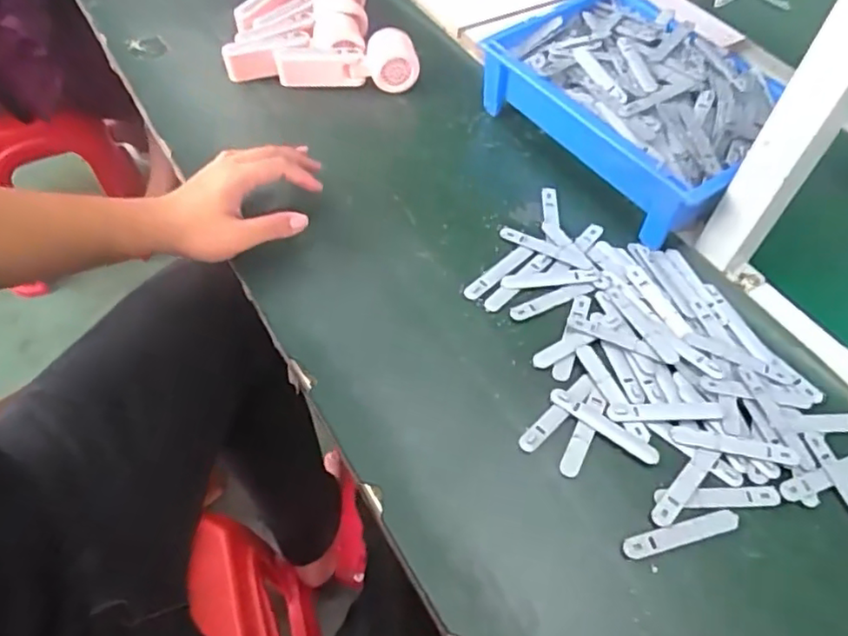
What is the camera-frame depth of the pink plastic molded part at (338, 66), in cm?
73.9
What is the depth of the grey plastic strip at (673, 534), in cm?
45.6
